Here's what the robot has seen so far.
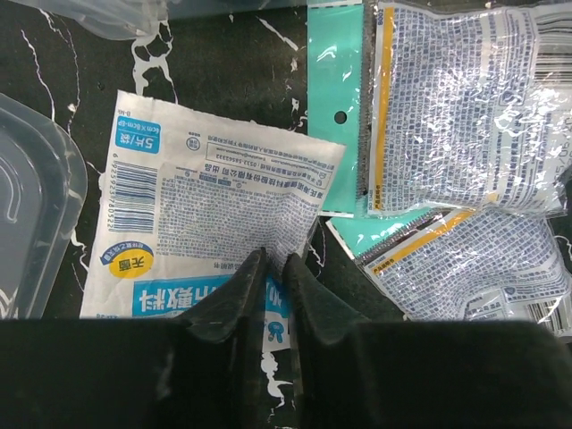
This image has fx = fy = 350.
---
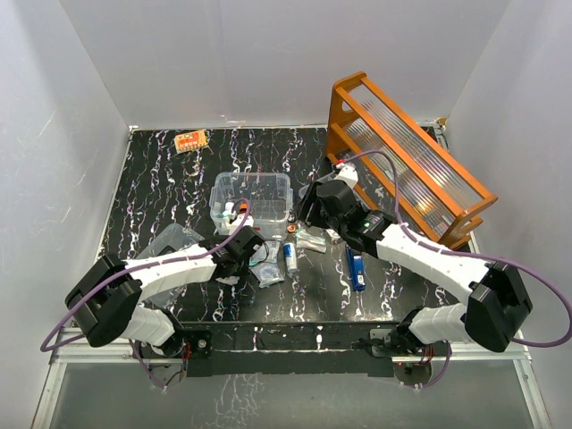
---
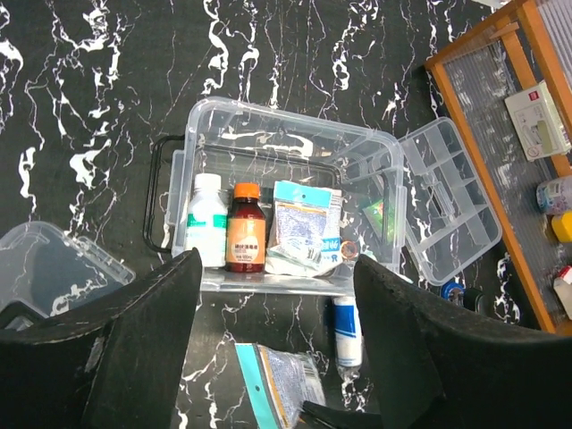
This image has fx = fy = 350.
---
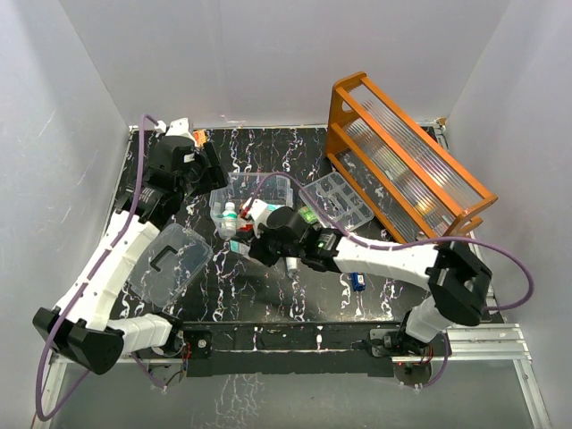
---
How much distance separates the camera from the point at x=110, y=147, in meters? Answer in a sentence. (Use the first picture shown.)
From the lens, the point at x=110, y=147 is about 0.135 metres away.
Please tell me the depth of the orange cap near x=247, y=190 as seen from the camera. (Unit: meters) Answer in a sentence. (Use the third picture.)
Along the camera's viewing axis, the orange cap near x=247, y=190 is 0.389 metres out.
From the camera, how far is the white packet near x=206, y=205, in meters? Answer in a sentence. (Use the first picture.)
Along the camera's viewing axis, the white packet near x=206, y=205 is 0.144 metres out.
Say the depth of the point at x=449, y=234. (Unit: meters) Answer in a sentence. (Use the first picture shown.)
Measured from the camera, the point at x=449, y=234 is 0.136 metres away.
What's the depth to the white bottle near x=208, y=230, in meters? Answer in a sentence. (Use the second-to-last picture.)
The white bottle near x=208, y=230 appears at a camera distance of 0.364 metres.
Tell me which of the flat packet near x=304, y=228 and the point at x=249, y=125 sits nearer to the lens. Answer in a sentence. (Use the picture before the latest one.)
Measured from the camera, the closer of the flat packet near x=304, y=228 and the point at x=249, y=125 is the point at x=249, y=125.
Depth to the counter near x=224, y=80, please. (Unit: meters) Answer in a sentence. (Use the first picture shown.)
The distance between the lens and the counter near x=224, y=80 is 0.135 metres.
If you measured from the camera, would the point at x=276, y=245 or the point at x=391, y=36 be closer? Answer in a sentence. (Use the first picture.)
When the point at x=276, y=245 and the point at x=391, y=36 are compared by distance to the camera, the closer is the point at x=391, y=36.
